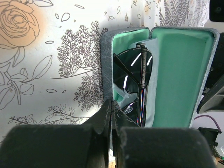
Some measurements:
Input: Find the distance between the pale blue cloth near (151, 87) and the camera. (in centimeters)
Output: roughly 18.5 cm
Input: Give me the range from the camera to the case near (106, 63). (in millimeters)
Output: roughly 132 mm
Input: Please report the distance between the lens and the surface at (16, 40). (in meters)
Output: roughly 0.082 m
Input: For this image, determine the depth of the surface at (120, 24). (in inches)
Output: roughly 5.6 in
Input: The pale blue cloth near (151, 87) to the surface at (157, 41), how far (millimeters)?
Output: roughly 60 mm
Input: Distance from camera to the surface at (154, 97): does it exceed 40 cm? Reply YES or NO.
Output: NO
